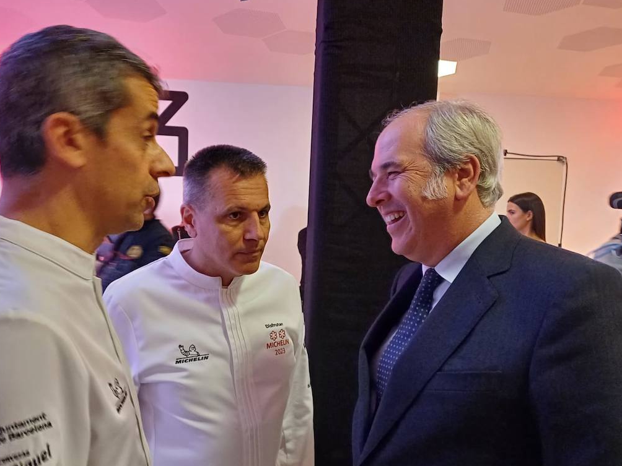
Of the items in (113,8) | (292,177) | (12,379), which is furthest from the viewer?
(292,177)

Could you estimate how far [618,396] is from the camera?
781mm

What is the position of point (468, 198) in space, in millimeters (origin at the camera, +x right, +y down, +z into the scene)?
(352, -76, 1120)

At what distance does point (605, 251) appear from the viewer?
6.74 ft

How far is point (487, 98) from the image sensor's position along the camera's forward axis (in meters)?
5.77

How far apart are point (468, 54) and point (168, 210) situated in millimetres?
3303

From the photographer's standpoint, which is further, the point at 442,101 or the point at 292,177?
the point at 292,177

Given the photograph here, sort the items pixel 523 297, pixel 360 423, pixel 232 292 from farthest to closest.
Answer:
pixel 232 292
pixel 360 423
pixel 523 297

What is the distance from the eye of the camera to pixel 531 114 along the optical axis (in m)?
5.81

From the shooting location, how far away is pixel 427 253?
1148 millimetres

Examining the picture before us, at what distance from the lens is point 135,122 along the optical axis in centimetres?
76

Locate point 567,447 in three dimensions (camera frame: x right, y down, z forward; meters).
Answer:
(0.42, 0.35, 0.81)

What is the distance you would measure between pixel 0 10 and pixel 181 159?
1.97 metres

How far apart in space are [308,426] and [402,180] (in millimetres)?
827

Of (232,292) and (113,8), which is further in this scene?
(113,8)

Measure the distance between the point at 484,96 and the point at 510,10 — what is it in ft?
6.61

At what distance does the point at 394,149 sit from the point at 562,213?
5.46 meters

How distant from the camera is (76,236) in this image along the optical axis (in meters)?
0.73

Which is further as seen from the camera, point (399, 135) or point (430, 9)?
point (430, 9)

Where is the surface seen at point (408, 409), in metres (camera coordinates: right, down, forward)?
(0.19, 0.35, 0.95)

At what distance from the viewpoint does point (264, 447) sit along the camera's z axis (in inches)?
52.1

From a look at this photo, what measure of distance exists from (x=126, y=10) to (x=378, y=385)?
12.1ft

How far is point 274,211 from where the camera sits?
18.0 feet
